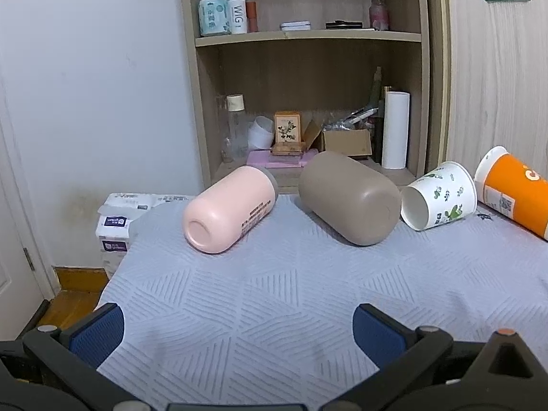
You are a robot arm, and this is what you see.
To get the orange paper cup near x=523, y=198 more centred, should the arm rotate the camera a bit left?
No
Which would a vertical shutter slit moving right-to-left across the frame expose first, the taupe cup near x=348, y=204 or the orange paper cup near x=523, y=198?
The orange paper cup
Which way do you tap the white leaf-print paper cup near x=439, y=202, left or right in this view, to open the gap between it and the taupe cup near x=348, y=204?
Right
